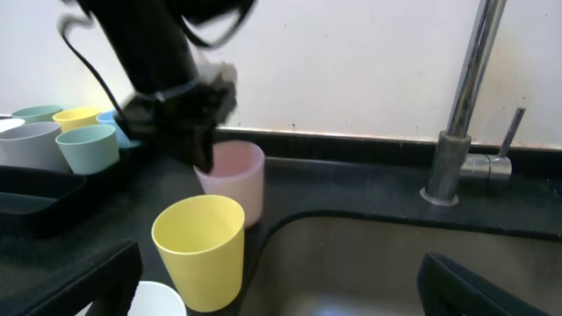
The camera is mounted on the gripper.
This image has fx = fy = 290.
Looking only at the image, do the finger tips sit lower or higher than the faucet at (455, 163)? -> lower
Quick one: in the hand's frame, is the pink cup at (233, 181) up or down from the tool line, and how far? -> down 0.088 m
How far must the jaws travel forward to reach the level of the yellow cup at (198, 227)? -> 0.144 m
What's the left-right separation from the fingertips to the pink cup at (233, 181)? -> left 0.053 m
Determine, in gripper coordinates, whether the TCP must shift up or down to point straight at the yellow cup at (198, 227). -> down
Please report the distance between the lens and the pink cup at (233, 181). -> 0.306 m
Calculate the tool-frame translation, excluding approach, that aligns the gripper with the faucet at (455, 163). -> right 0.215 m; down 0.097 m
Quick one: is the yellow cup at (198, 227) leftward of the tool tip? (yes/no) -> yes
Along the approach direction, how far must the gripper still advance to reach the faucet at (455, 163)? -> 0.249 m
